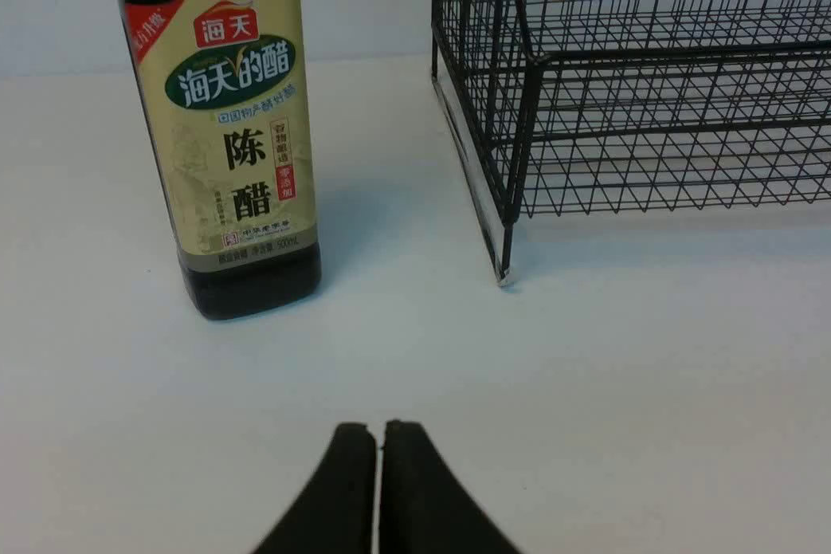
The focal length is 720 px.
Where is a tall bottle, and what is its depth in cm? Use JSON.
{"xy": [217, 54], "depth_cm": 27.9}
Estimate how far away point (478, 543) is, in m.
0.079
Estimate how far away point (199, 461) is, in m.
0.304
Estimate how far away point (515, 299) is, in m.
0.377
